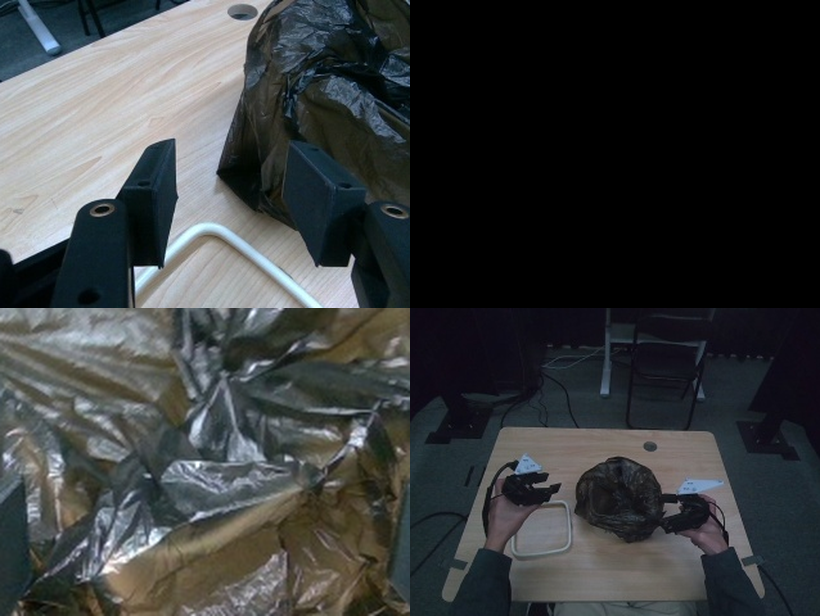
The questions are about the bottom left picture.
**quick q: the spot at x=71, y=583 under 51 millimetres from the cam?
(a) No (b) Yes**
a

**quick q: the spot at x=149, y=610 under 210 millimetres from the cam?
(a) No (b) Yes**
b

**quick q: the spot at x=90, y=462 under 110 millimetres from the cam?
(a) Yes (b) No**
b

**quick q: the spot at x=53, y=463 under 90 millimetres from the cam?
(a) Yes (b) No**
b

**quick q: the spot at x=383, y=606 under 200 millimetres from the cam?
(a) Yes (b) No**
a

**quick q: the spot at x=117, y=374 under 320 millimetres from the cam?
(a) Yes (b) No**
a

